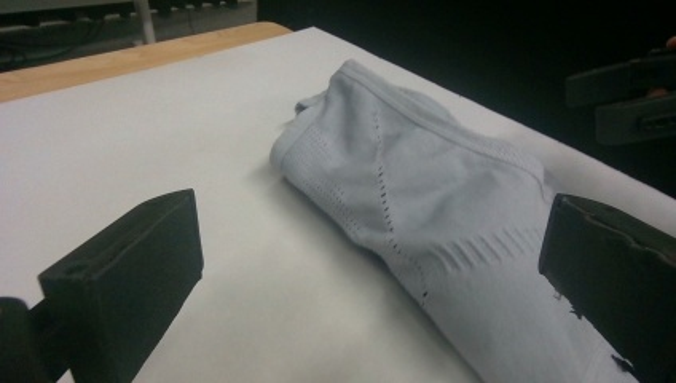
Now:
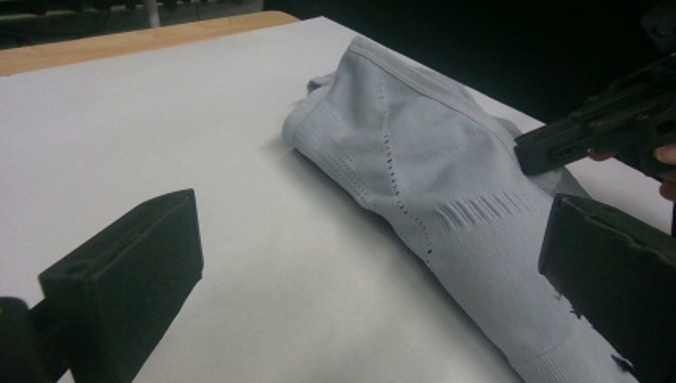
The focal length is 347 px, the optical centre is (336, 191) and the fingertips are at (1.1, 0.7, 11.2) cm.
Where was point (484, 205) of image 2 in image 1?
[483, 246]
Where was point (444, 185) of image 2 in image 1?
[440, 223]
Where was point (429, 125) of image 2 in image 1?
[426, 157]
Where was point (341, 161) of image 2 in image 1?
[332, 194]
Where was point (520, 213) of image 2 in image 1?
[523, 254]
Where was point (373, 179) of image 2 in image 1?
[366, 214]
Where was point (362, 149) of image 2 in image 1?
[354, 181]
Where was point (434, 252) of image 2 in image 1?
[430, 296]
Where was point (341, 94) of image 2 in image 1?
[333, 120]
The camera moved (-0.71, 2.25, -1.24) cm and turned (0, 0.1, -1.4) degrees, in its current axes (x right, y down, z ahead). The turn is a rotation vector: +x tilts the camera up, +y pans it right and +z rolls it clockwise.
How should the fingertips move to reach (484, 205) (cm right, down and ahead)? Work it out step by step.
Same point in image 1: (483, 246)
Lens distortion: small
Corrected for the turn = (483, 246) rotated by (0, -0.1, 1.4) degrees = (481, 250)
Disparity in y = 250 - 205 = 45 px
Pixels from centre = 250 - 191 = 59 px
Depth = (focal length * move down - pixels from centre * move ahead) / disparity = (347 * 2.25 - 59 * (-1.24)) / 45 = (780.75 - (-73.16)) / 45 = 853.91 / 45 = 19.0 cm
Right of the camera = (x - centre x) * depth / focal length = (484 - 336) * 19.0 / 347 = 8.1 cm
Down from the camera = (y - centre y) * depth / focal length = (205 - 191) * 19.0 / 347 = 0.8 cm
From the fingertips = (right, down, depth) - fingertips = (8.1, 0.8, 19.0) - (1.1, 0.7, 11.2) = (7.0, 0.1, 7.8) cm
Would closing now pinch that exact spot? no
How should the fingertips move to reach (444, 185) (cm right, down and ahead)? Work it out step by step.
Same point in image 1: (440, 223)
Lens distortion: small
Corrected for the turn = (440, 223) rotated by (0, -0.1, 1.4) degrees = (439, 226)
Disparity in y = 226 - 185 = 41 px
Pixels from centre = 226 - 191 = 35 px
Depth = (focal length * move down - pixels from centre * move ahead) / disparity = (347 * 2.25 - 35 * (-1.24)) / 41 = (780.75 - (-43.4)) / 41 = 824.15 / 41 = 20.1 cm
Right of the camera = (x - centre x) * depth / focal length = (444 - 336) * 20.1 / 347 = 6.3 cm
Down from the camera = (y - centre y) * depth / focal length = (185 - 191) * 20.1 / 347 = -0.3 cm
From the fingertips = (right, down, depth) - fingertips = (6.3, -0.3, 20.1) - (1.1, 0.7, 11.2) = (5.2, -1.0, 8.9) cm
Would closing now pinch that exact spot? no
